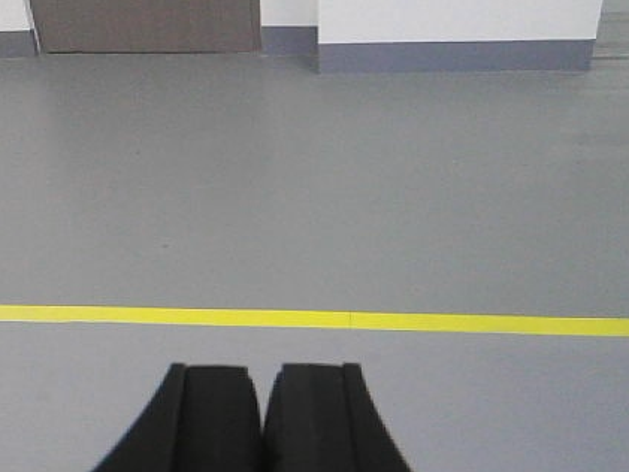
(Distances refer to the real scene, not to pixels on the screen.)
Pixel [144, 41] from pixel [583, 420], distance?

2.28 m

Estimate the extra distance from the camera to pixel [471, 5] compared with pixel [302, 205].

0.65 m

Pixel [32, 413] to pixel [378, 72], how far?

1.82 m

